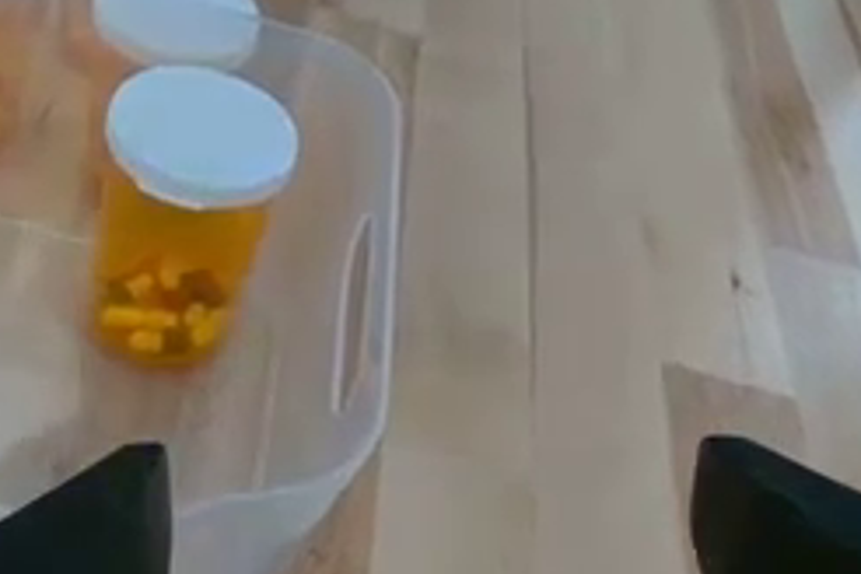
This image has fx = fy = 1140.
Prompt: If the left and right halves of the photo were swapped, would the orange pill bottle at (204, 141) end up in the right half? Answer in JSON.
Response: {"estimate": "yes"}

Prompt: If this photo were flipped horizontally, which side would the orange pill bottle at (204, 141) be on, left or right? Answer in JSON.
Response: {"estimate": "right"}

